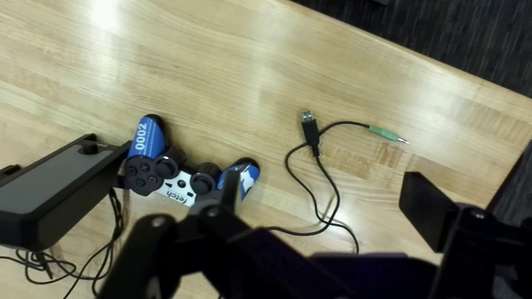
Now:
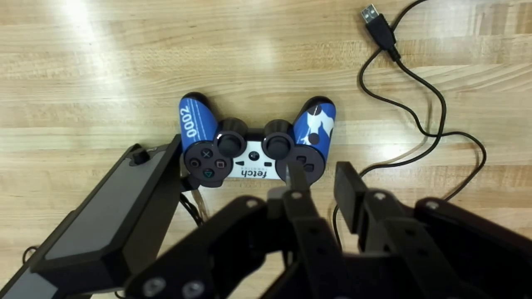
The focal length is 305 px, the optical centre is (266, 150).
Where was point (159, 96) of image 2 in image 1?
[129, 105]
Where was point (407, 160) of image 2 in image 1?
[301, 232]
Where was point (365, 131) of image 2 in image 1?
[278, 198]
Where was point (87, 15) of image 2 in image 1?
[97, 22]
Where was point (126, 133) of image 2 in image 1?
[88, 122]
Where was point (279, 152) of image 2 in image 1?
[201, 189]
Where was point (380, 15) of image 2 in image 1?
[314, 120]
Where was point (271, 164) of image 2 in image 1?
[192, 195]
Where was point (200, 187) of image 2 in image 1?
[130, 190]
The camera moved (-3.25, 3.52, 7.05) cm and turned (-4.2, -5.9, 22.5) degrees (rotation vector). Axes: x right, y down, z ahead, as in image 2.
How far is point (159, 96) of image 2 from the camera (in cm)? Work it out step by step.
In image 1: (129, 105)
Lens distortion: small
Corrected for the turn = (129, 105) rotated by (4.2, 5.9, -22.5) degrees = (153, 133)
Disparity in y = 133 - 96 = 37 px
Pixels from centre = 133 - 150 = -17 px
Depth = (focal length * move down - pixels from centre * move ahead) / disparity = (305 * 3.52 - (-17) * 7.05) / 37 = (1073.6 - (-119.85)) / 37 = 1193.45 / 37 = 32.3 cm
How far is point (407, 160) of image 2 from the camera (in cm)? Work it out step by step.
In image 1: (301, 232)
Lens distortion: small
Corrected for the turn = (301, 232) rotated by (4.2, 5.9, -22.5) degrees = (357, 185)
Disparity in x = 357 - 407 = -50 px
Pixels from centre = 357 - 266 = 91 px
Depth = (focal length * move right - pixels from centre * move ahead) / disparity = (305 * (-3.25) - 91 * 7.05) / (-50) = (-991.25 - 641.55) / (-50) = -1632.8 / (-50) = 32.7 cm
